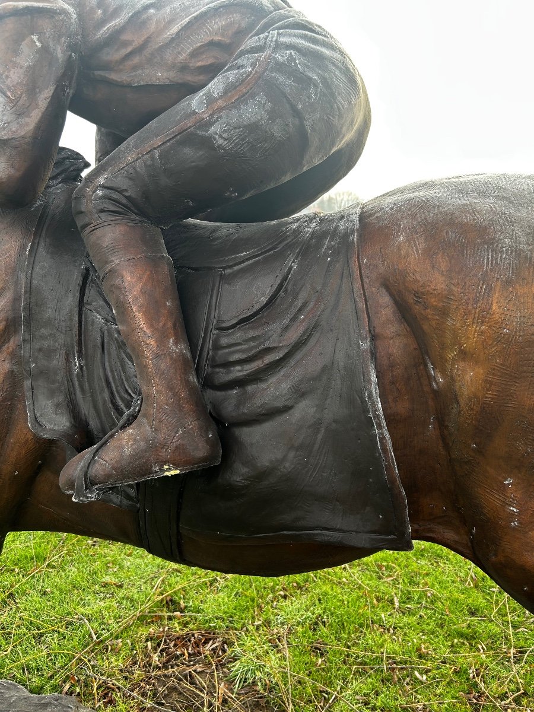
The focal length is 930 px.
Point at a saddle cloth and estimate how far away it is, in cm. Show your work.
Location: (245, 384)
Endpoints: (29, 258), (405, 501)
Size in pixels = √((405 − 29)² + (501 − 258)²) = 448 px
Real size ≈ 82.3 cm
Distance = focal length × real size ÷ size in pixels = 930 × 82.3 ÷ 448 = 170.8 cm
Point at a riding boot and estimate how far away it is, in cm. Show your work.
Location: (156, 369)
Endpoints: (141, 223), (149, 477)
Size in pixels = √((149 − 141)² + (477 − 223)²) = 254 px
Real size ≈ 45.6 cm
Distance = focal length × real size ÷ size in pixels = 930 × 45.6 ÷ 254 = 167.0 cm
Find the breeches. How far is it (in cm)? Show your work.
Location: (242, 137)
Endpoints: (79, 225), (357, 73)
Size in pixels = √((357 − 79)² + (225 − 73)²) = 317 px
Real size ≈ 57.1 cm
Distance = focal length × real size ÷ size in pixels = 930 × 57.1 ÷ 317 = 167.5 cm
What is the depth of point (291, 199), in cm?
198.2
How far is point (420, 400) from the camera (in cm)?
161.5
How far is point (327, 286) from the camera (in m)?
1.663
